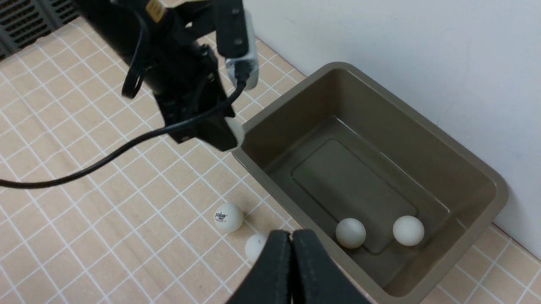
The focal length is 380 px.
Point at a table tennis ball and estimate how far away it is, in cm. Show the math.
Position in the image: (408, 228)
Opposite edges: (408, 215), (408, 245)
Span in pixels = 245 − 215 = 30 px
Actual span ≈ 3.9 cm
Depth = focal length × actual span ÷ span in pixels = 380 × 3.9 ÷ 30 = 49.4 cm
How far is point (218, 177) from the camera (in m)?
0.584
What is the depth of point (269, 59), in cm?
70.3
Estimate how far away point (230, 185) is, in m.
0.577
